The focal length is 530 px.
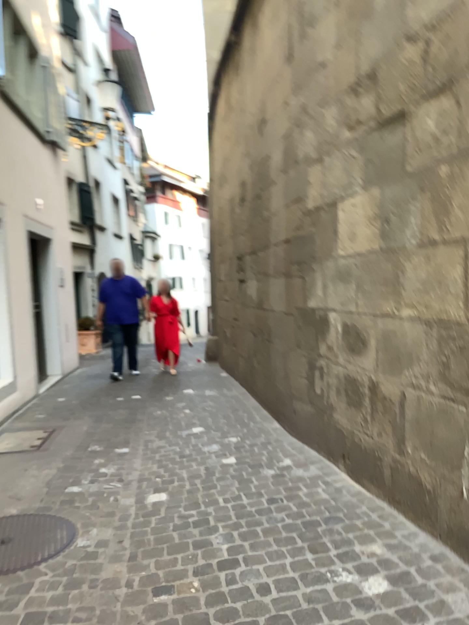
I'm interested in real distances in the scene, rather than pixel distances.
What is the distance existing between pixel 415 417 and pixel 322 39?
2.50 m

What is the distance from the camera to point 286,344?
4.37 meters

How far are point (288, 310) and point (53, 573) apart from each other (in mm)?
2535

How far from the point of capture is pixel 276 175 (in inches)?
177

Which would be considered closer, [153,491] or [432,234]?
[432,234]

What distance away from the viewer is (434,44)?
2363 mm

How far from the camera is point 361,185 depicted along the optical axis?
10.2 feet

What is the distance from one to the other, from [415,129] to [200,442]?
2.85m

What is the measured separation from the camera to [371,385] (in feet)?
9.90

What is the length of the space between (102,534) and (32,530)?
41cm

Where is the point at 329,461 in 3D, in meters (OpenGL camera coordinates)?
(0.65, -1.05, -3.56)

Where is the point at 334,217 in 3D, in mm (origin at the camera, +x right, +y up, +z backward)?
(662, 579, -3449)

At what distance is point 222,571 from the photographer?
2.30 meters

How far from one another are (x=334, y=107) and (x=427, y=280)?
61.0 inches

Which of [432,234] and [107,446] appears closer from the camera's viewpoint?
[432,234]

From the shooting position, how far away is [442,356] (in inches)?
93.8

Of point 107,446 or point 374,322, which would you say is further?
point 107,446

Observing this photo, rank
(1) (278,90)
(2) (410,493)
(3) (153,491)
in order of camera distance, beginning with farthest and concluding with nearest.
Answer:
(1) (278,90) > (3) (153,491) > (2) (410,493)

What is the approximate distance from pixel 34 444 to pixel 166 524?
6.47 ft

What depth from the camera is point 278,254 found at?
4465 mm

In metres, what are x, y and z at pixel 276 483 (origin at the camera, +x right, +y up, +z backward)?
(0.26, -1.09, -3.24)

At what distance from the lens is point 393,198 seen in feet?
9.20

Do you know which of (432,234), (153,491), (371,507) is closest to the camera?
(432,234)
